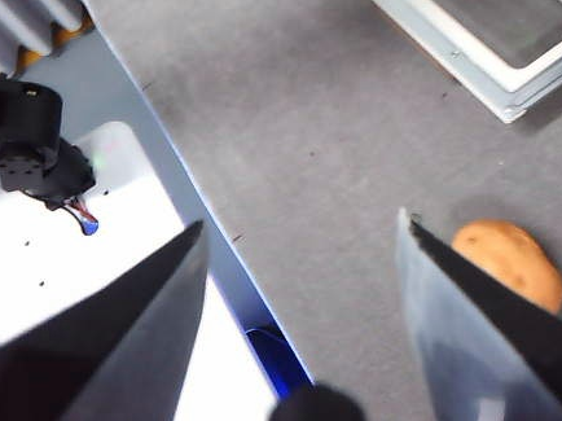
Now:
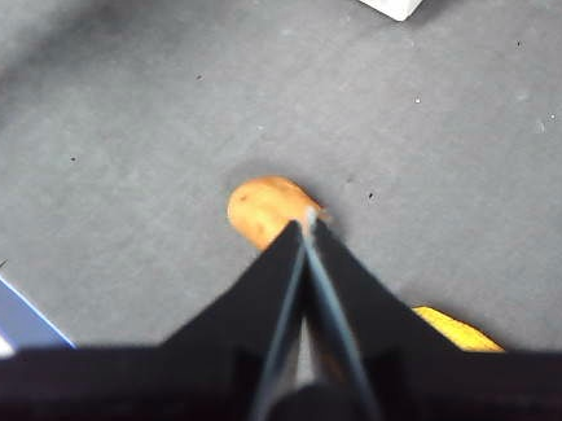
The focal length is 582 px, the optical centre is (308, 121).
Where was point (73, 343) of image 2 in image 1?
[285, 334]
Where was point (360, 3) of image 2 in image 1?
out of view
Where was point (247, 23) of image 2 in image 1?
[507, 46]
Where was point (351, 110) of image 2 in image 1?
out of view
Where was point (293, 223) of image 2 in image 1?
on the gripper
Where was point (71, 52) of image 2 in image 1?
[327, 49]
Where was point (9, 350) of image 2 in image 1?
[231, 317]
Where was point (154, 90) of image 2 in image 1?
[398, 100]
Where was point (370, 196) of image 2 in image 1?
out of view
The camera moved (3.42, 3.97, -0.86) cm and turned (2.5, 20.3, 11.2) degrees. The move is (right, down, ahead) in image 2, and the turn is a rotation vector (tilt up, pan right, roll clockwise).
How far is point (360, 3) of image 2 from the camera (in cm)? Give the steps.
Match in image 1: out of view, so can't triangulate
Depth ≈ 65.0 cm
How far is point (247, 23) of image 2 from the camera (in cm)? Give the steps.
Match in image 1: (507, 46)
Lens distortion: small
Without the rotation = (507, 46) rotated by (-2.5, -20.3, -11.2) degrees = (280, 59)
Disparity in y = 59 - 23 = 36 px
Pixels from centre = 59 - 121 = -62 px
Depth = (focal length · move down - pixels from centre · move ahead) / disparity = (582 · 3.97 - (-62) · (-0.86)) / 36 = (2310.54 - 53.32) / 36 = 2257.22 / 36 = 62.7 cm
